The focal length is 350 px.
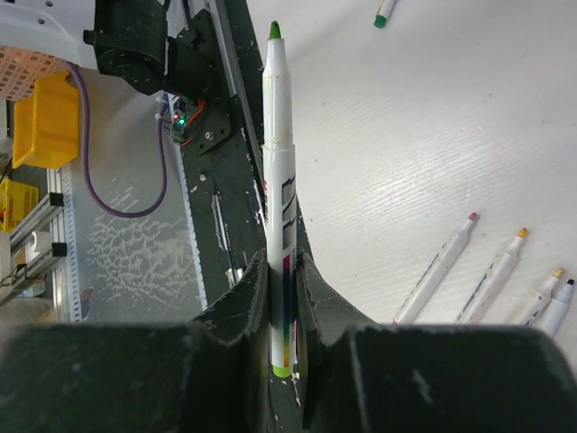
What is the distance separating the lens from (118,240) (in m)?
0.576

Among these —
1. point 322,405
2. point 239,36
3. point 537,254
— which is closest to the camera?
point 322,405

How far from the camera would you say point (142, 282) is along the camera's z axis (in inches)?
20.51

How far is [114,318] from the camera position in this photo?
561mm

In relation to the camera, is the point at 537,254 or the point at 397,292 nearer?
the point at 537,254

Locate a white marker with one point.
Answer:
(278, 171)

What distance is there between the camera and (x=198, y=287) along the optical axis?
44.4 cm

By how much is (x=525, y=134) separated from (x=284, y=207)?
22.5cm

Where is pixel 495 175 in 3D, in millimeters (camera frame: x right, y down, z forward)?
(153, -31, 258)

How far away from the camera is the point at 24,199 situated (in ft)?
9.758

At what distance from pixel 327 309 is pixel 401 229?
0.748 feet

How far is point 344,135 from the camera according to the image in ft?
1.108

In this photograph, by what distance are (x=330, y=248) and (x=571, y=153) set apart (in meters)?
0.196

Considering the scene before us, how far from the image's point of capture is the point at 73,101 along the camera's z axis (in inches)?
27.76

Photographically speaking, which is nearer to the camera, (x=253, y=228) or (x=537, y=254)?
(x=537, y=254)

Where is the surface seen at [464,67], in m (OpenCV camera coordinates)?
(0.140, -0.119, 0.276)

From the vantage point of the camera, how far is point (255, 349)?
7.7cm

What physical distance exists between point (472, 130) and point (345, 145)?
0.361 ft
